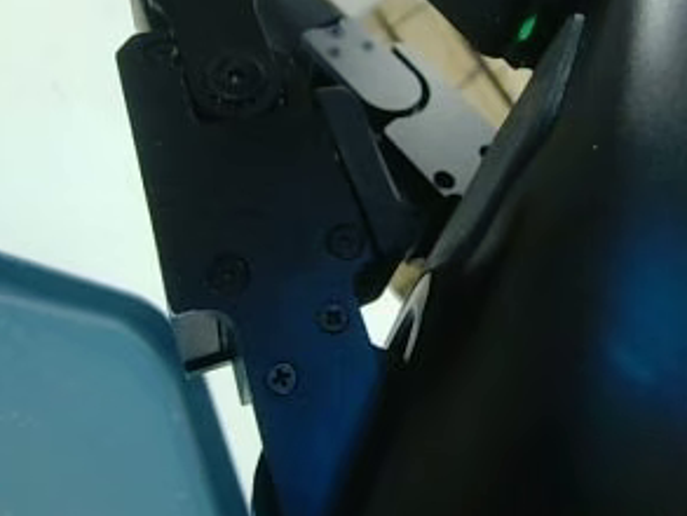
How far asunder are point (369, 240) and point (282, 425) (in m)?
0.02

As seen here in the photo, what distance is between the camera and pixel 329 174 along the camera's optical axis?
8.2cm

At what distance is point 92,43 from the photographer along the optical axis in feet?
1.64

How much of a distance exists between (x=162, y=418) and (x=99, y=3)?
1.257ft

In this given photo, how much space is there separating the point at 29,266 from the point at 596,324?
257mm

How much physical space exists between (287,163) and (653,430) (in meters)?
0.05

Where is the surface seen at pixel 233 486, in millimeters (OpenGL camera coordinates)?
(-43, -90, -309)

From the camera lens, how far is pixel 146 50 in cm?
8.4

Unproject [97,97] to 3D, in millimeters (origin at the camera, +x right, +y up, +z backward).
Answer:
(-156, 102, -450)

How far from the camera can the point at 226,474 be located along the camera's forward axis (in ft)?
1.02

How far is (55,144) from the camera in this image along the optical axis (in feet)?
1.23

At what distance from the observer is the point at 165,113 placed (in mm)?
83

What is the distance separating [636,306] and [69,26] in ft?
1.64

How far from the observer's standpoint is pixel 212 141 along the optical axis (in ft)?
0.27

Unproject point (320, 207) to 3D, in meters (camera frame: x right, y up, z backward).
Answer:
(-0.003, 0.006, -0.081)

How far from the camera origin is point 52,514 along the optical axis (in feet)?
0.78

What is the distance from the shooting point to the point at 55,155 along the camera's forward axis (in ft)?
1.21
